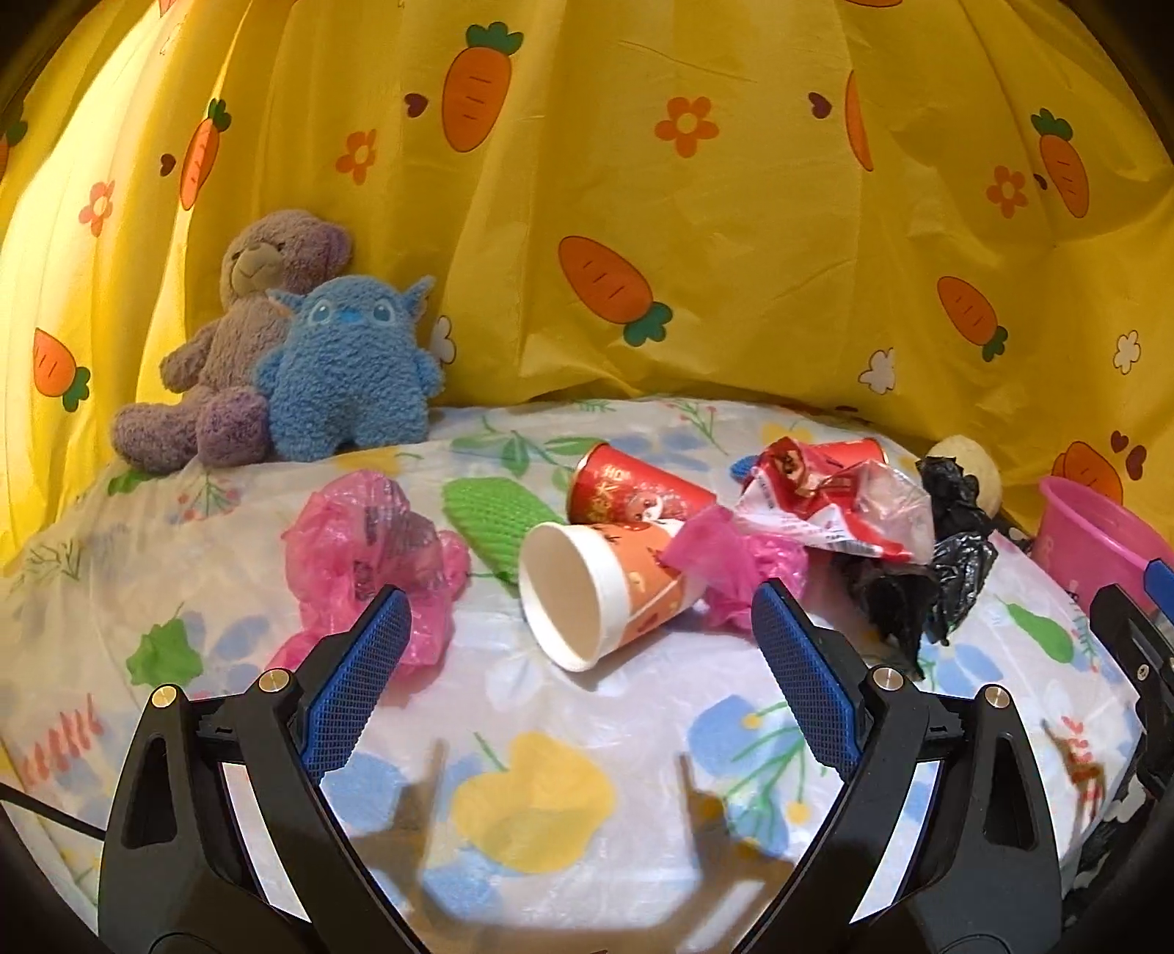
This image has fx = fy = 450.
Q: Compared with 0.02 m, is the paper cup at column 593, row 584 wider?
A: yes
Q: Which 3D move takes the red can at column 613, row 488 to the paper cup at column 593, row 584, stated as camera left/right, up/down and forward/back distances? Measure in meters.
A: left: 0.014 m, down: 0.037 m, back: 0.081 m
